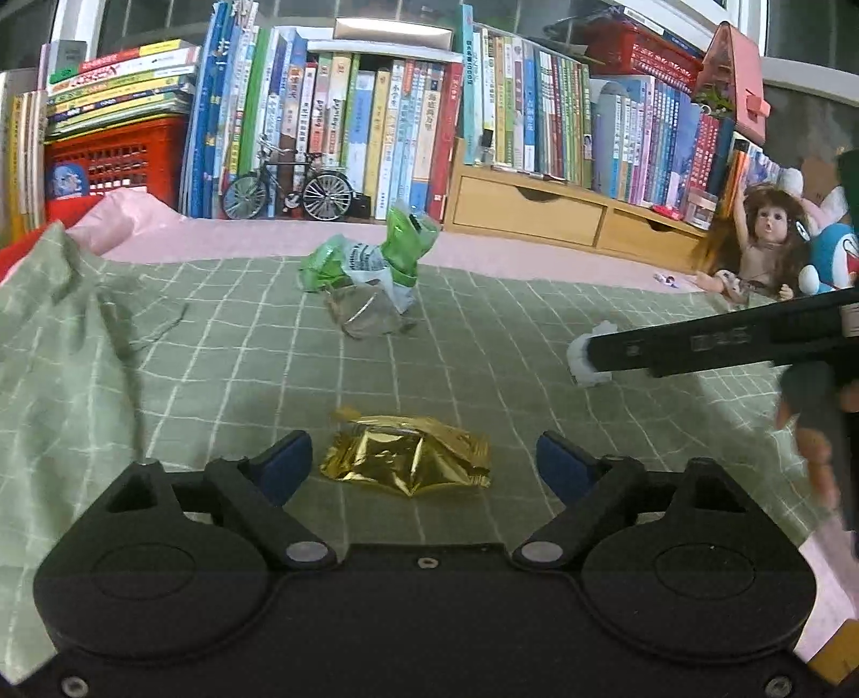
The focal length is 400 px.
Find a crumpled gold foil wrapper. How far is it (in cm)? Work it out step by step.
Location: (408, 462)
Edge pixels: (400, 494), (418, 417)
Size in pixels = √((418 - 400)² + (494 - 417)²) = 79 px
Real size ≈ 3.3 cm
Distance = focal length · real size / size in pixels = 400 · 3.3 / 79 = 16.7 cm
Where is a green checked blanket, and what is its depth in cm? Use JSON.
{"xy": [215, 376], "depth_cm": 19.8}
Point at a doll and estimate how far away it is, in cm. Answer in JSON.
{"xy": [763, 242], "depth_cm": 47.2}
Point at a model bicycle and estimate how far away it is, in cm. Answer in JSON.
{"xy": [288, 186], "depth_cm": 47.5}
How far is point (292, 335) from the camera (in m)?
0.245
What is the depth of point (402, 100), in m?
0.462
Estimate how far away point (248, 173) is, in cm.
44.2
